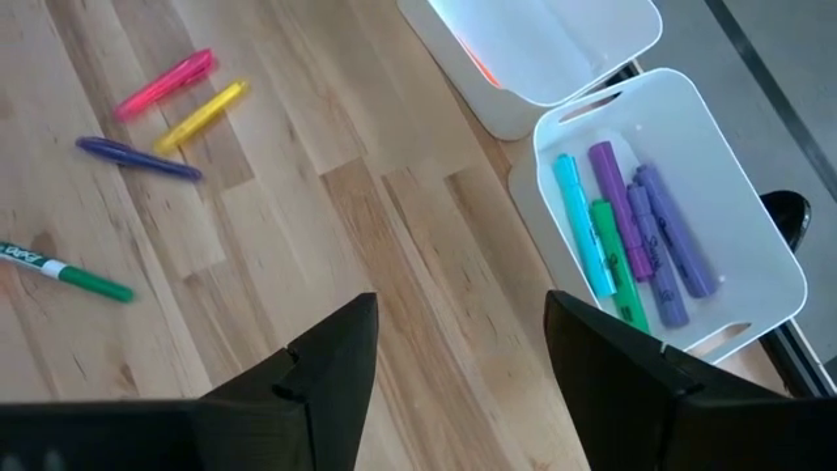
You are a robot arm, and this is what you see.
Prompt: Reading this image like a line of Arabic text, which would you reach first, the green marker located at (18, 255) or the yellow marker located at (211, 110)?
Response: the yellow marker

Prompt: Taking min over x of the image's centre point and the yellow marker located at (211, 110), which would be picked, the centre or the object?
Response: the object

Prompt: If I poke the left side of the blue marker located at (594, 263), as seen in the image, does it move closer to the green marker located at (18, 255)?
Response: no

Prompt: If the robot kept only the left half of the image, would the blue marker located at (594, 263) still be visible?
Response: no

